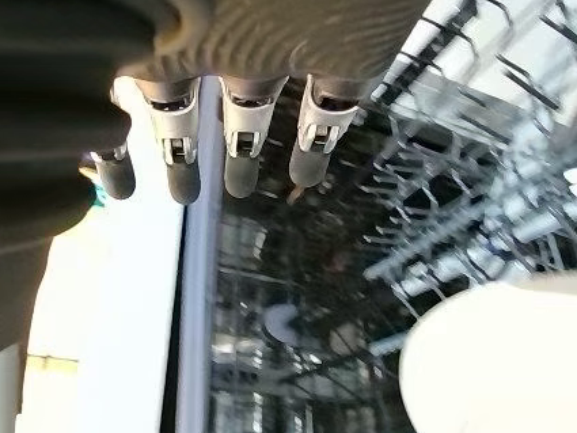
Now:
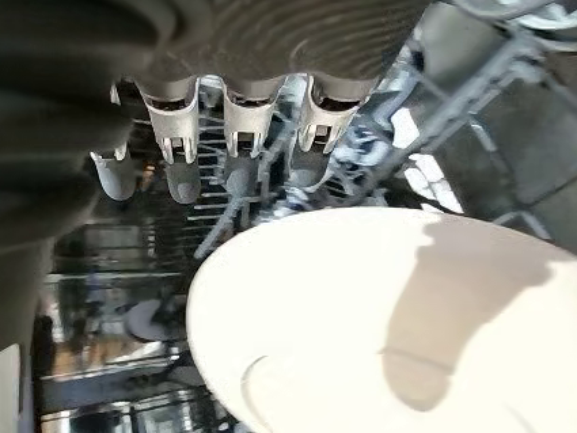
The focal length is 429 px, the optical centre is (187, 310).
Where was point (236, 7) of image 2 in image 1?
on the gripper
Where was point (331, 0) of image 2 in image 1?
on the gripper
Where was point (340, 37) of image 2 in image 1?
on the gripper
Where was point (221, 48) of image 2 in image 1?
on the gripper
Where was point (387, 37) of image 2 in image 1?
on the gripper
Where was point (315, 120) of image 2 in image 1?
on the gripper
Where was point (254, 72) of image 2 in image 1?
on the gripper
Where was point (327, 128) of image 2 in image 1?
on the gripper
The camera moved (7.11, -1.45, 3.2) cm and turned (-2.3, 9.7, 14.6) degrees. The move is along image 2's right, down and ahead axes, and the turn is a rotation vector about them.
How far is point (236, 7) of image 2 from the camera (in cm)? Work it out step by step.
In image 1: it moves with the camera, so can't triangulate
Depth ~ 6.4 cm
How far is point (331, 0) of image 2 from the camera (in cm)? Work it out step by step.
In image 1: it moves with the camera, so can't triangulate
Depth ~ 6.6 cm
